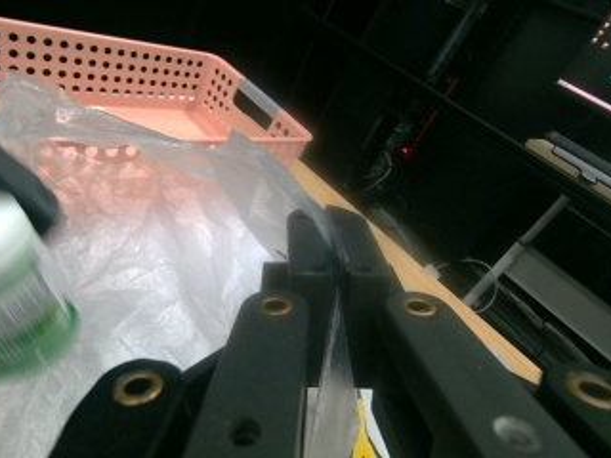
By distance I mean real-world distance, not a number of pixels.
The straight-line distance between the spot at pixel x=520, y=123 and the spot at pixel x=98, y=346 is 190 cm.
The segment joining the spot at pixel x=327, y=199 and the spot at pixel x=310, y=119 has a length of 100 cm.
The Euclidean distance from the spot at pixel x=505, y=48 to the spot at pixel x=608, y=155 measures 62 cm.
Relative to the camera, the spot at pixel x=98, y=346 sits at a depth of 25 cm.
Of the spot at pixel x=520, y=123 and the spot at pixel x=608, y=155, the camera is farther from the spot at pixel x=520, y=123.
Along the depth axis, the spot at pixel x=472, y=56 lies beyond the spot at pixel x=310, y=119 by 36 cm.
